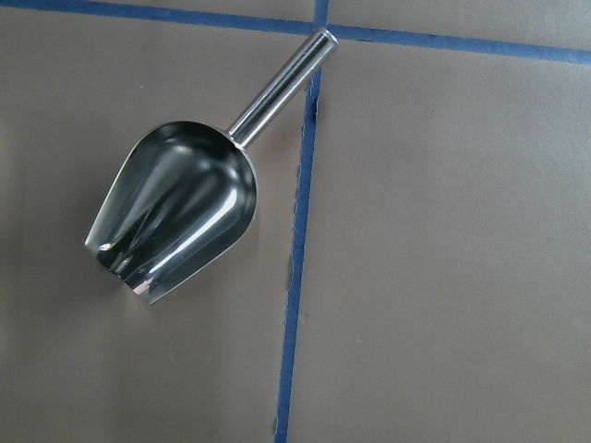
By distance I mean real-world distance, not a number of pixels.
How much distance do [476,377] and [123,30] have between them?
396 millimetres

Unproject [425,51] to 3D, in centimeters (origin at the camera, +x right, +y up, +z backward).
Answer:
(10.0, 13.2, -33.2)

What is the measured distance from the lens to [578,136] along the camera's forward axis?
0.340 metres

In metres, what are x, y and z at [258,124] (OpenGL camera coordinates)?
(-0.026, 0.066, -0.291)

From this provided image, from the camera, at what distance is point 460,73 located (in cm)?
33.4

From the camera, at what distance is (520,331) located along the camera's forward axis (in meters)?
0.351

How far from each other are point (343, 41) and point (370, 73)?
0.033 m

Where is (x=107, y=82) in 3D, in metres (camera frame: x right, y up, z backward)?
(-0.146, 0.106, -0.330)

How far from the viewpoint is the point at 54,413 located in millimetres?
348

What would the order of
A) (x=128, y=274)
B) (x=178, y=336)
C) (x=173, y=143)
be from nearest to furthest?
1. (x=173, y=143)
2. (x=128, y=274)
3. (x=178, y=336)

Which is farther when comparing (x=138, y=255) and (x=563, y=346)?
(x=563, y=346)

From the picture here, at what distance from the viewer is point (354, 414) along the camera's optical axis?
0.354 m

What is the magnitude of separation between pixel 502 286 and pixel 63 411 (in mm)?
374

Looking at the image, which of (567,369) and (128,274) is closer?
(128,274)

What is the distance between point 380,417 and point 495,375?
101 mm

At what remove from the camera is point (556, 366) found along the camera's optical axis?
0.354 m

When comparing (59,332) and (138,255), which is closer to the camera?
(138,255)

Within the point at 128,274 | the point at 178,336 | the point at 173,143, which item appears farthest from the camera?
the point at 178,336

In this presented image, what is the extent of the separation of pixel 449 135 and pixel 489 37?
0.082 m

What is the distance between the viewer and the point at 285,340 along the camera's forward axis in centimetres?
34.8

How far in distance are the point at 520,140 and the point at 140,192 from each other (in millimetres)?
295

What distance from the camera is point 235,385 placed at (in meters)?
0.350

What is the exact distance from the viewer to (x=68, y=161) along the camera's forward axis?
1.096 feet
